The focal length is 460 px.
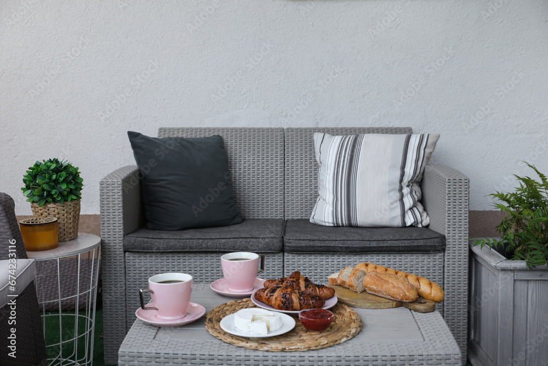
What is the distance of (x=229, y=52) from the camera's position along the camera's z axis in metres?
2.56

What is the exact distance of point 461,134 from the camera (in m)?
2.56

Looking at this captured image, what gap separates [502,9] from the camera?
8.21ft

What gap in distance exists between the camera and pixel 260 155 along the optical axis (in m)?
2.38

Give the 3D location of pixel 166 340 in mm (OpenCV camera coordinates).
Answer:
(-240, 352, 1025)

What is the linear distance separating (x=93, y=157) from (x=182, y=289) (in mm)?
1800

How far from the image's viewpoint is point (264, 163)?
2.38 m

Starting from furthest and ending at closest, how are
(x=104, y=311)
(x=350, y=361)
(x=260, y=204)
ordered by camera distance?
(x=260, y=204) → (x=104, y=311) → (x=350, y=361)

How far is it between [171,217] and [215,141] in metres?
0.48

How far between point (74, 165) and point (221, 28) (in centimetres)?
114

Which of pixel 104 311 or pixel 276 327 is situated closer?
pixel 276 327

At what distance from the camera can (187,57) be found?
8.41 ft

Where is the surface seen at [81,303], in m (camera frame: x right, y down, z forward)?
(-1.00, 0.63, 2.38)

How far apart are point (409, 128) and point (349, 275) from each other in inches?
52.5

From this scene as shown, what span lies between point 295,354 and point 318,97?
6.01ft

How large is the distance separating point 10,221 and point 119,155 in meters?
1.16

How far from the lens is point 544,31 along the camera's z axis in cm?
252

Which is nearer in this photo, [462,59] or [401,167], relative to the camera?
[401,167]

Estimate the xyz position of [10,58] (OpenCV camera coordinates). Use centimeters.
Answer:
(-148, -70, 257)

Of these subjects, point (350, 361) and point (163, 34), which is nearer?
point (350, 361)

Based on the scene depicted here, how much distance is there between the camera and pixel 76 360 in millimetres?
1691

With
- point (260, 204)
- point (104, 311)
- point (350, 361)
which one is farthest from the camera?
point (260, 204)

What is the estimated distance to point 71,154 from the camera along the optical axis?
261 cm
